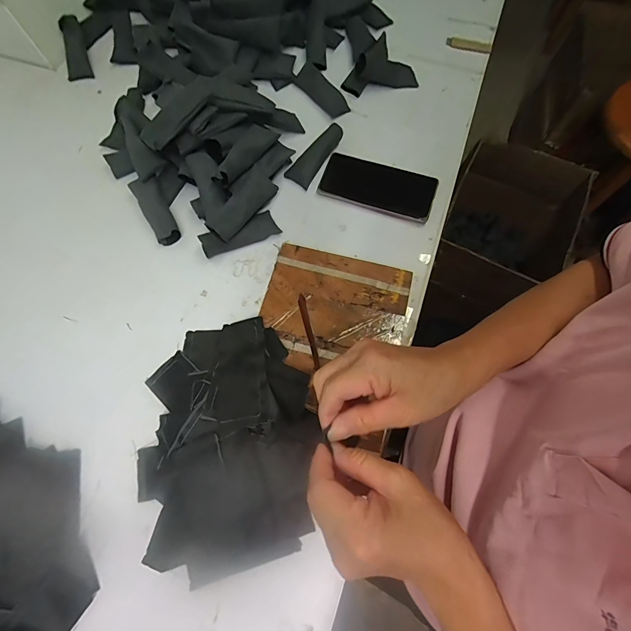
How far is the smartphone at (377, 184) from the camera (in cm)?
49.4
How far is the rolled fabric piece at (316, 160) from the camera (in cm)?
50.9
